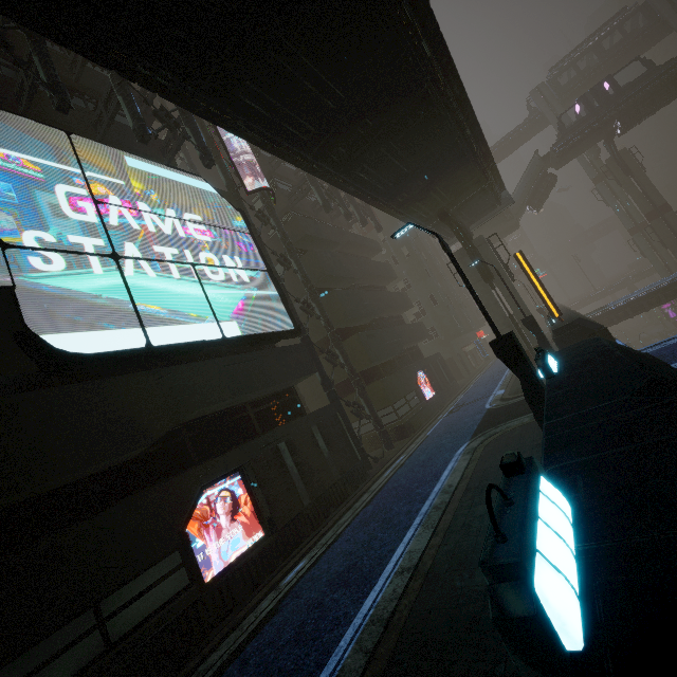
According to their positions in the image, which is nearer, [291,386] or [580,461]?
[580,461]

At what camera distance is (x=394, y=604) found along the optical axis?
5.68 meters

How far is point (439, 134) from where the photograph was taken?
44.6ft

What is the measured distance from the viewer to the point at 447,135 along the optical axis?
13930 mm

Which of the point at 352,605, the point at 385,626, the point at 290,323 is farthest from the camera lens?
the point at 290,323

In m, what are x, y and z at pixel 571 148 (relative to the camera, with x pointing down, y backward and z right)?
(-21.32, -38.00, 26.18)

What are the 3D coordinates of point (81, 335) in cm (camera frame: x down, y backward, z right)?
(-7, -841, -637)

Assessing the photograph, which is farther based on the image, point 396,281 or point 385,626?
point 396,281

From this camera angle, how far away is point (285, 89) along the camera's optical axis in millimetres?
8703

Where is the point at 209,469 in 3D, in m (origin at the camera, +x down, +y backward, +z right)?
(3.66, -9.48, -3.60)

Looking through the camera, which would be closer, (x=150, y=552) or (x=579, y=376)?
(x=579, y=376)

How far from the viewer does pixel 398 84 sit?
10250 mm

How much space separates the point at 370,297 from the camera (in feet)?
77.9

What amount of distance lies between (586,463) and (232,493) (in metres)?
9.17

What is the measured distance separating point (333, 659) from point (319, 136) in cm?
1258

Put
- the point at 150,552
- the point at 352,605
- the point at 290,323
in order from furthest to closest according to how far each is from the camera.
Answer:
the point at 290,323 → the point at 150,552 → the point at 352,605

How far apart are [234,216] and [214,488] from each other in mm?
11764

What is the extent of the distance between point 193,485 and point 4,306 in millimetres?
6097

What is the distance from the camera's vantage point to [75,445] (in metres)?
7.50

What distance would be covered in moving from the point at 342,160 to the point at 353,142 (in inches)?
30.3

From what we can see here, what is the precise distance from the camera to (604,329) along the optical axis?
1462cm

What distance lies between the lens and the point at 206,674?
6.30m

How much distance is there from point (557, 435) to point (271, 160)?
25.7 metres
